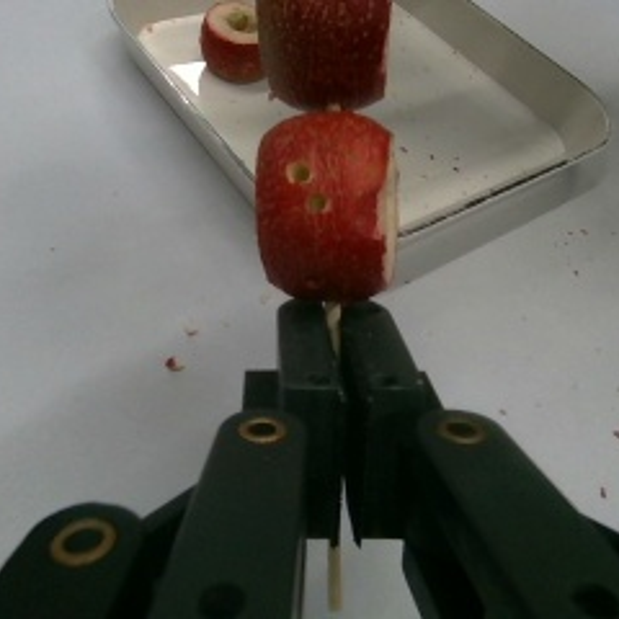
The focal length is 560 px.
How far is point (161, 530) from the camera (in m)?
0.063
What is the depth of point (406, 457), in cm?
7.2
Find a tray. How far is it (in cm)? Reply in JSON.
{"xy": [493, 117], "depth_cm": 22.1}
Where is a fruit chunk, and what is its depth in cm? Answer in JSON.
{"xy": [326, 161], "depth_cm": 8.1}
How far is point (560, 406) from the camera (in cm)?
15.1
